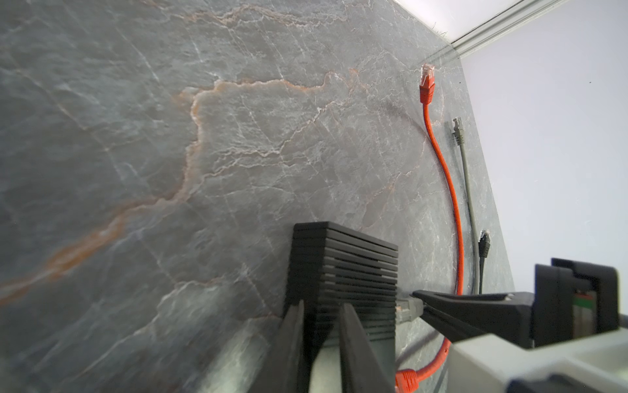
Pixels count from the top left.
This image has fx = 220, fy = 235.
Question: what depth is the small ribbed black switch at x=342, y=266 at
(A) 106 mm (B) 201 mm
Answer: (A) 106 mm

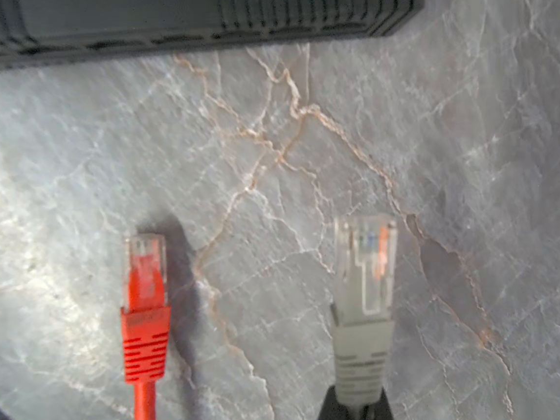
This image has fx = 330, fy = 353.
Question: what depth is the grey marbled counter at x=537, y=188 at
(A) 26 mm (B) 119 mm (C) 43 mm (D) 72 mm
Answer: (B) 119 mm

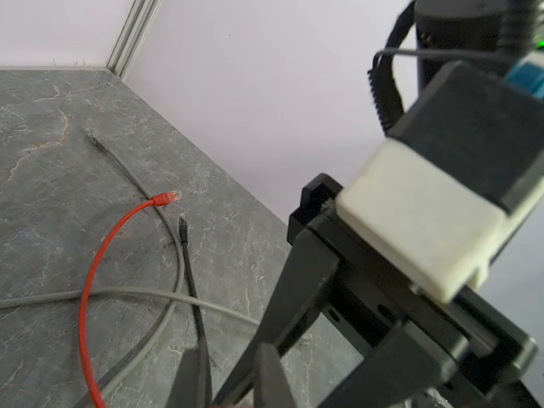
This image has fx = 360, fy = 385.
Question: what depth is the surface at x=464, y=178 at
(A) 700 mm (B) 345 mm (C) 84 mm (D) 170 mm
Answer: (C) 84 mm

